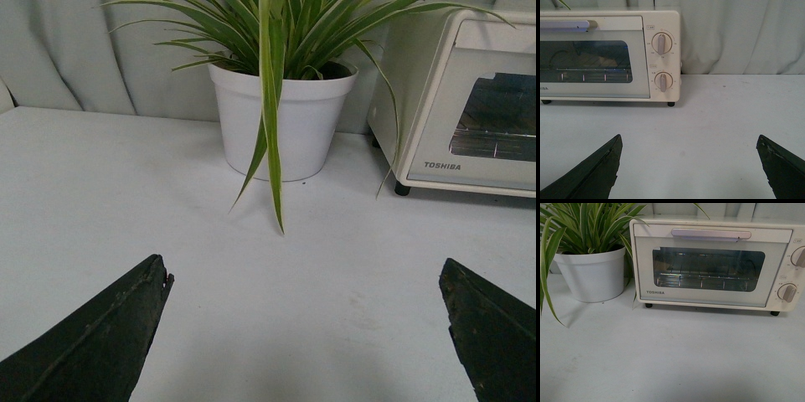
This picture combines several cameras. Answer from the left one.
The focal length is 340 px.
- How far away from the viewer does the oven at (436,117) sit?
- about 328 mm
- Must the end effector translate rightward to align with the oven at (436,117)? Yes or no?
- yes
